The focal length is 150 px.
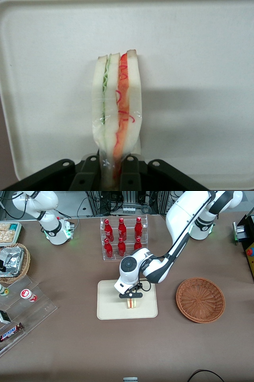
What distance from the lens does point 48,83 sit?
213 mm

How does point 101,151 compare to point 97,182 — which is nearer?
point 97,182

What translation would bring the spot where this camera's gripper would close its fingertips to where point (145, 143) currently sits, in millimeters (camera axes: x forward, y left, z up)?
(66, -38, -16)

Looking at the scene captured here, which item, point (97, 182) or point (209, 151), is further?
point (209, 151)

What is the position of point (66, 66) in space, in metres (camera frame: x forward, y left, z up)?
(0.208, 0.083, 0.042)

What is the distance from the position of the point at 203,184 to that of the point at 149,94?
169 mm

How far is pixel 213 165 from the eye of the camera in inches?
9.28

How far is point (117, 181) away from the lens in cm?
11.3

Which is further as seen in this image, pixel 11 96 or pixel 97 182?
pixel 11 96

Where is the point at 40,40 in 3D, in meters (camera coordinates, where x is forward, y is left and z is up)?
(0.202, 0.115, 0.075)

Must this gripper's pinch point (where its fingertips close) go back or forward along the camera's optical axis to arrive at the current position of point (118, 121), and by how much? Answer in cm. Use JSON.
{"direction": "back", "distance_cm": 3.2}

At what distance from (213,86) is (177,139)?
91 millimetres

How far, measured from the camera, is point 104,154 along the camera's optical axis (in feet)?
0.406

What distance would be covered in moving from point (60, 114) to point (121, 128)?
0.429 feet

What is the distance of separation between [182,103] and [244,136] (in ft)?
0.354

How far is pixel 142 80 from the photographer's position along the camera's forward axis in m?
0.211

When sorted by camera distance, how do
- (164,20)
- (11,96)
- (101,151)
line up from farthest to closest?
(11,96)
(164,20)
(101,151)

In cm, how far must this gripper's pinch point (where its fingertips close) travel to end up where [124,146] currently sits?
4.3

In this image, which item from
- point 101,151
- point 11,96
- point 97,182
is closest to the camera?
point 97,182

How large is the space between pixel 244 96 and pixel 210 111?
0.051 metres

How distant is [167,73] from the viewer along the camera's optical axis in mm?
208

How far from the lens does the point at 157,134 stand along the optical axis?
0.226 m

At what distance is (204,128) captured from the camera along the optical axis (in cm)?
22.4

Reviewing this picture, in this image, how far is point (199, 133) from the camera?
0.738ft

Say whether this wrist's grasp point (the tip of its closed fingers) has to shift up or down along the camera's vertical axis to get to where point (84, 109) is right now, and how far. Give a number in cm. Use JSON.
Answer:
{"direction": "up", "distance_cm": 3.6}

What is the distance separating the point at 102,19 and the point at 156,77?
0.103 meters

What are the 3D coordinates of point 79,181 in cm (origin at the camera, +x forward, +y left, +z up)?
(8.6, 2.8, -4.7)
